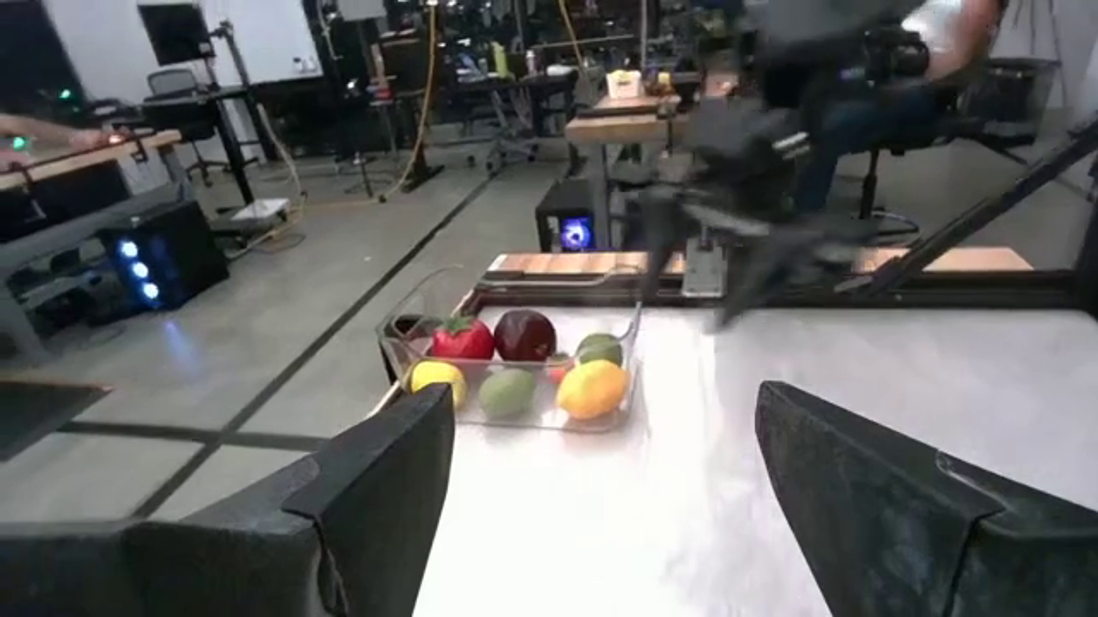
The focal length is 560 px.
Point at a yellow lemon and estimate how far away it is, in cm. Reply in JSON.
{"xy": [596, 383], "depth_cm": 53.1}
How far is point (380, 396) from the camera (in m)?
2.072
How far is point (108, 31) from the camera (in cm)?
373.1
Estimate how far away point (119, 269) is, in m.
2.903
